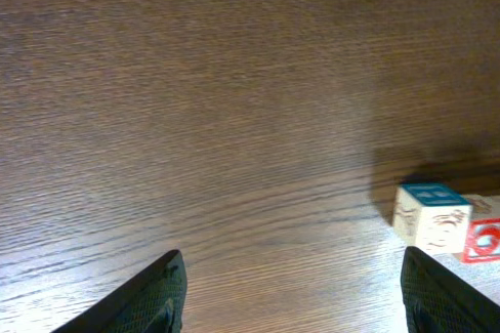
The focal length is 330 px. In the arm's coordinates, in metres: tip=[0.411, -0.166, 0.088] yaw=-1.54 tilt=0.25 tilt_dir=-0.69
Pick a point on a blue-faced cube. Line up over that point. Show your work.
Blue-faced cube: pixel (432, 209)
Going straight down, the gripper lands at: (265, 164)
Offset right in the picture ≈ 0.088 m
Offset up in the picture ≈ -0.021 m
Picture right, in the arm's axes = (cos(yaw), sin(yaw)) = (cos(-1.54), sin(-1.54)) = (0.031, -1.000)
Picture up, in the arm's axes = (-sin(yaw), cos(yaw)) = (1.000, 0.031)
Move = offset right * picture right + offset up * picture up = 0.088 * (0.031, -1.000) + (-0.021) * (1.000, 0.031) = (-0.018, -0.089) m
New position = tip + move = (0.411, -0.166) + (-0.018, -0.089) = (0.393, -0.255) m
Distance to move = sqrt((-0.018)^2 + (-0.089)^2) = 0.091 m
Already lined up (within 0.02 m)? 0.091 >= 0.02, so no
